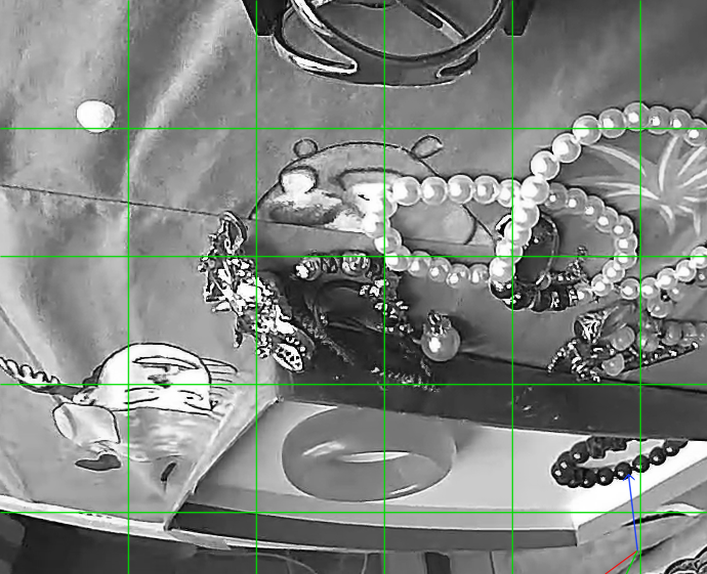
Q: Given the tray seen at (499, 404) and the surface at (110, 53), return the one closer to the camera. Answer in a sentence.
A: The surface at (110, 53) is nearer the lens.
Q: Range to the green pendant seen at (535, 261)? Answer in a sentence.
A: I'd say 0.188 meters.
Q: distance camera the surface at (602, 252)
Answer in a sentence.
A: It's 0.199 meters away.
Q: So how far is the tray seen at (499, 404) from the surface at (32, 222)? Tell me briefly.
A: Around 0.173 meters, point to point.
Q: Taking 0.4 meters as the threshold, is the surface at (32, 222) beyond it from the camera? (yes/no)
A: No
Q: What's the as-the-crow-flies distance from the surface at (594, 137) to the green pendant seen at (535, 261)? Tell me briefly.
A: About 0.048 meters, straight-line.
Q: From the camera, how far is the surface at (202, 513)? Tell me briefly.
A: Close to 0.322 meters.
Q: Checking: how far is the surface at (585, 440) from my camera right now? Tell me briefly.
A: Looks like 0.321 meters.
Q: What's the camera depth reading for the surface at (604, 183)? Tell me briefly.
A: About 0.174 meters from the camera.
